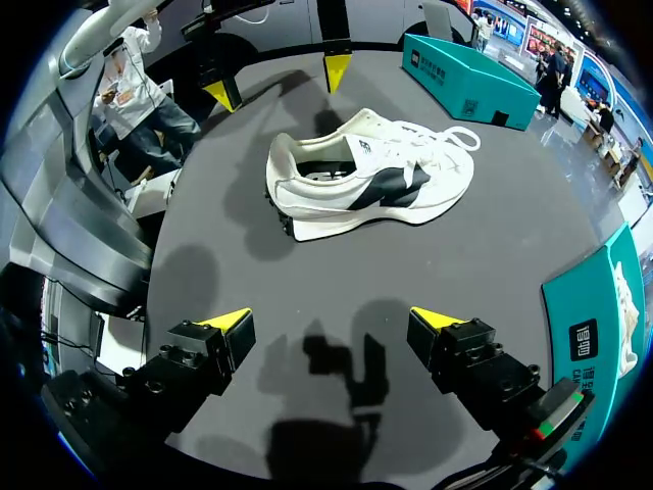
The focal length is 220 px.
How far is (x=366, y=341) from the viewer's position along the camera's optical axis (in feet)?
0.692

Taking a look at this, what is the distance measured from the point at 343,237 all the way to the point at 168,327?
0.281 m

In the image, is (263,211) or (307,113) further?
(307,113)

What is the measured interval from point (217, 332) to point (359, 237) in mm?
219

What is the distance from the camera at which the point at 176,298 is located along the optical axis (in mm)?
243

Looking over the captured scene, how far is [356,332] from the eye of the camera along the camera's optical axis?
0.217 meters

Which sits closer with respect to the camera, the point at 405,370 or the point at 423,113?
the point at 405,370

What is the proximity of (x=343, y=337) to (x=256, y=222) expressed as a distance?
0.191m

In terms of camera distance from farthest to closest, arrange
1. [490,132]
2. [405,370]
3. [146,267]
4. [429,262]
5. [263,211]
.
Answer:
1. [146,267]
2. [490,132]
3. [263,211]
4. [429,262]
5. [405,370]

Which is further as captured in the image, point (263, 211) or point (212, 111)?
point (212, 111)

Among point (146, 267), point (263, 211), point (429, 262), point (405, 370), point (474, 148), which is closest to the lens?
point (405, 370)

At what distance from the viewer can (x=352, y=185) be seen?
0.204 m

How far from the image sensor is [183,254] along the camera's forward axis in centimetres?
27.6

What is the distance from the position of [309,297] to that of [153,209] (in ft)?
2.529

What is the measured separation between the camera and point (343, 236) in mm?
273

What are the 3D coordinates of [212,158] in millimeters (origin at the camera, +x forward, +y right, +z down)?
(374, -241, -155)

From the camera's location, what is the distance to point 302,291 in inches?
9.55

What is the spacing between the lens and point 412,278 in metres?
0.240

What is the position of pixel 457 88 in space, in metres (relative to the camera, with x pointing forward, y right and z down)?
(0.336, 0.280, -0.324)

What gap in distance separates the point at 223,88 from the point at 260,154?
0.227 m

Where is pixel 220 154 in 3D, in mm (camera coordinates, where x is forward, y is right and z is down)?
(377, -223, -162)

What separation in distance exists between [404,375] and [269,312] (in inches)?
6.61

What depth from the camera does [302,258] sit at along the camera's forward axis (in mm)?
262
